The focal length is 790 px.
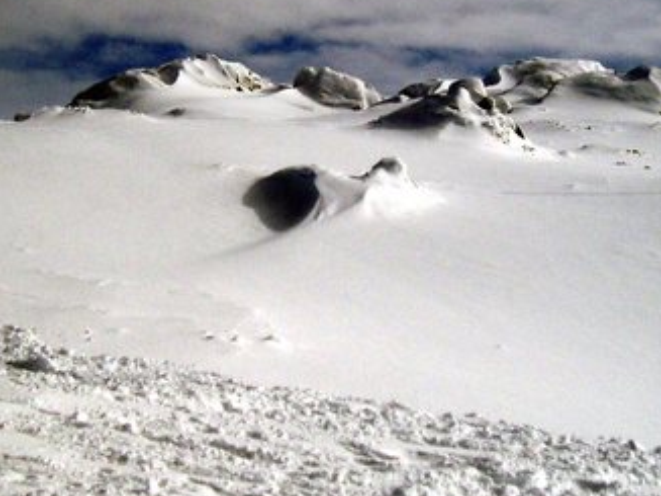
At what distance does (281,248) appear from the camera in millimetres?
8030

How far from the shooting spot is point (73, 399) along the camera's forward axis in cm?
375

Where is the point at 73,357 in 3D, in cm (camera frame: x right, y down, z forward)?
(-146, 62, 445)

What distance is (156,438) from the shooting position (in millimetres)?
3431

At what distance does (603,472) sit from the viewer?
3631mm

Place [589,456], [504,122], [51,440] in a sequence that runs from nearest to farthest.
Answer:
[51,440] → [589,456] → [504,122]

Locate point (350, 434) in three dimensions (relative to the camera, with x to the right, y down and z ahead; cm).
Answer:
(9, 89, 380)

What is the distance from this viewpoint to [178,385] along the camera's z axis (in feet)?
13.7

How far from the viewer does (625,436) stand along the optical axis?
4440 mm

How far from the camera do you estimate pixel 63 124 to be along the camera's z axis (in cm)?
1264

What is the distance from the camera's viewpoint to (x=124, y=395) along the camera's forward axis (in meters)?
3.91

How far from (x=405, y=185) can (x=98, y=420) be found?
664cm

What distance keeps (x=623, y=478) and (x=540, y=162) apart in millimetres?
10442

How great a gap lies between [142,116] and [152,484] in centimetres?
1213

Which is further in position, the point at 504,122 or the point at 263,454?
the point at 504,122

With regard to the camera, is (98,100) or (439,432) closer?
(439,432)

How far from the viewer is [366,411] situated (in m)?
4.19

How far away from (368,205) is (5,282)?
14.0ft

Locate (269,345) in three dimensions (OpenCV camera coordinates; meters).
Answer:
(-0.41, 0.66, 5.33)

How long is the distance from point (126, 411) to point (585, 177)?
32.9ft

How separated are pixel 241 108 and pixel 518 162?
43.7 ft

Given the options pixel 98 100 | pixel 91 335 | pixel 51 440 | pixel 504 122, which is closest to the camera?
pixel 51 440

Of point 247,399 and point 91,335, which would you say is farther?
point 91,335
